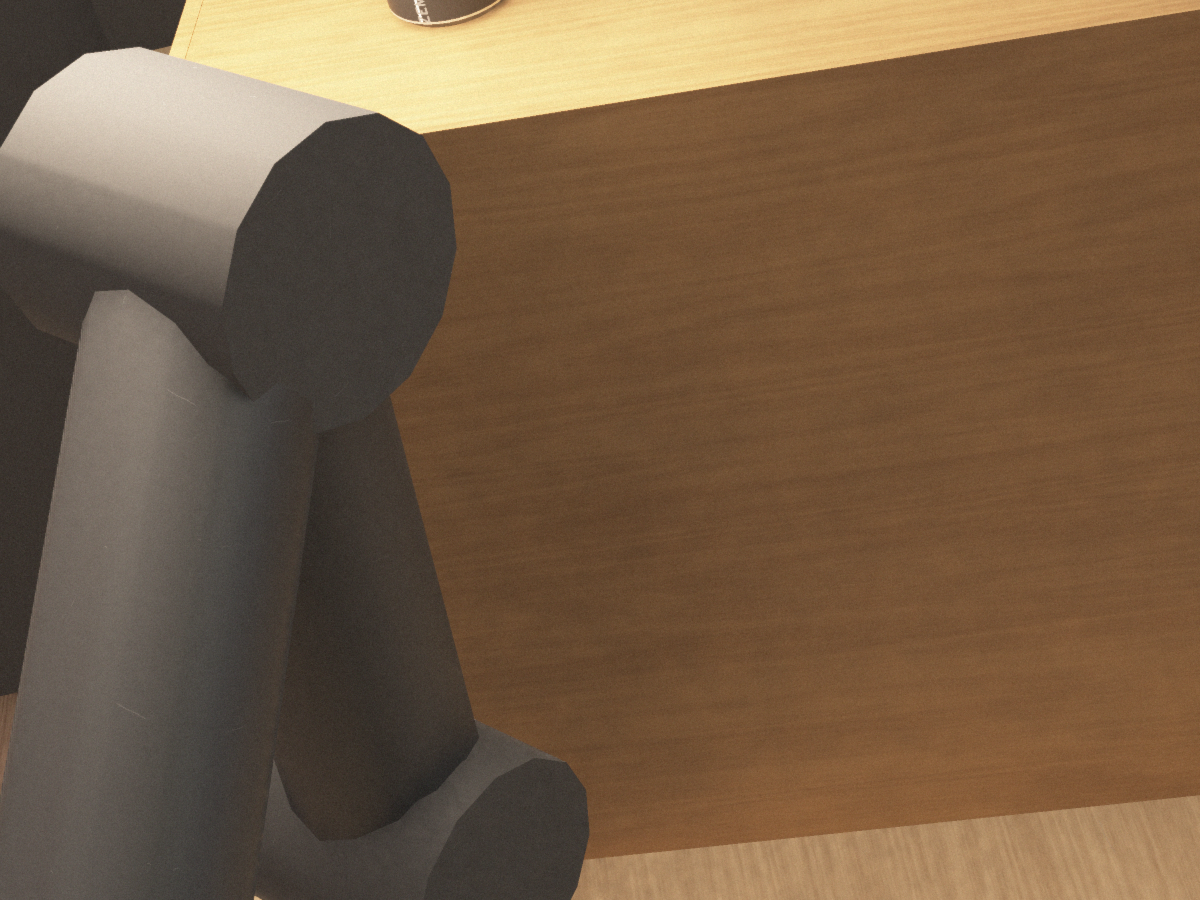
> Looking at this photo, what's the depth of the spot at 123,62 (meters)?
About 0.740 metres.
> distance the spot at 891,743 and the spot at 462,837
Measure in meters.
I'd say 0.275 metres.
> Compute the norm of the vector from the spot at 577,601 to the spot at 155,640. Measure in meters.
It comes to 0.350 metres.
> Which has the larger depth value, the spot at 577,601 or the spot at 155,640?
The spot at 577,601, it's more distant.
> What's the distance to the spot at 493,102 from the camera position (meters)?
About 0.836 metres.
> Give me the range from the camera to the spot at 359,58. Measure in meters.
It's roughly 0.880 metres from the lens.
